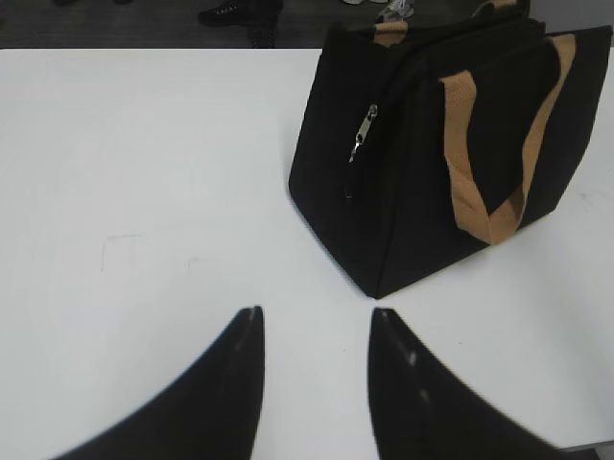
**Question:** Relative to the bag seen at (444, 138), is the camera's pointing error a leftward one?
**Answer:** yes

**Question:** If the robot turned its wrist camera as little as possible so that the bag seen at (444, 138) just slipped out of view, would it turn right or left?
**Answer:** left

